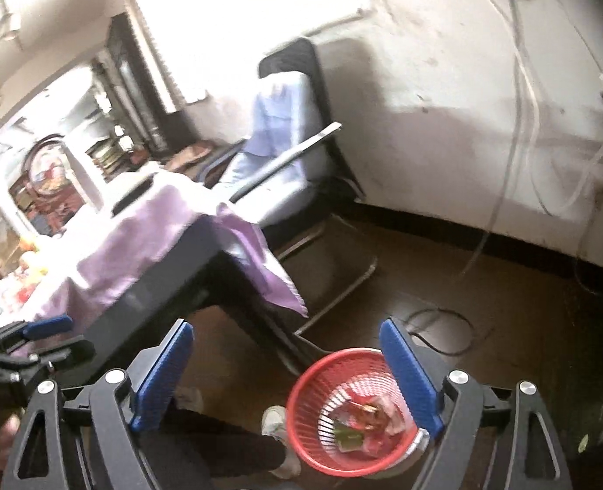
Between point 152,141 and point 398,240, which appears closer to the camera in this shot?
point 398,240

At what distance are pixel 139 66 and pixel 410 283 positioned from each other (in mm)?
2212

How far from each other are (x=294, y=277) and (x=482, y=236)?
32.99 inches

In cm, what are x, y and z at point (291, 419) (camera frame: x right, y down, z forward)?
(-1.3, 27.4, 35.9)

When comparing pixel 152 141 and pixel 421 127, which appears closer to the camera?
pixel 421 127

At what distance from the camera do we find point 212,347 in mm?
1106

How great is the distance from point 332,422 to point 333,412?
0.067ft

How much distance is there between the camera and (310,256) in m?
1.304

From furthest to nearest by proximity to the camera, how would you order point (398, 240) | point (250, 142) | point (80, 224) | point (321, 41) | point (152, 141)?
point (152, 141), point (398, 240), point (250, 142), point (321, 41), point (80, 224)

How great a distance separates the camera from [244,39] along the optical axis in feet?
3.071

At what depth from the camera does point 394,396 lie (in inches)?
15.26

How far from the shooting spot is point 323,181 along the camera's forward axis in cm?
76.7

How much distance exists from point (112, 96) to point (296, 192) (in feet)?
11.654

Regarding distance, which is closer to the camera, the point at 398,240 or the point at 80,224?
the point at 80,224

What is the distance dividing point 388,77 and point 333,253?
80.4 cm

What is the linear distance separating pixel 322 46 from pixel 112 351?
3.412 ft

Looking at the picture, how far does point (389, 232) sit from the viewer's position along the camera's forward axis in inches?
47.25

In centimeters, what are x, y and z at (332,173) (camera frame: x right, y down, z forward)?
(9.5, -21.3, 78.4)

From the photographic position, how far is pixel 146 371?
7.2 centimetres

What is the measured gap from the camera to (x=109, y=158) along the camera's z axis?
150.16 inches

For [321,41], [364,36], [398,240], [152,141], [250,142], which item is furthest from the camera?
[152,141]

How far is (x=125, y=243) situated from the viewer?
26.9cm

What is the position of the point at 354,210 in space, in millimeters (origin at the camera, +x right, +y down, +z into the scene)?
(262, -172, 1311)
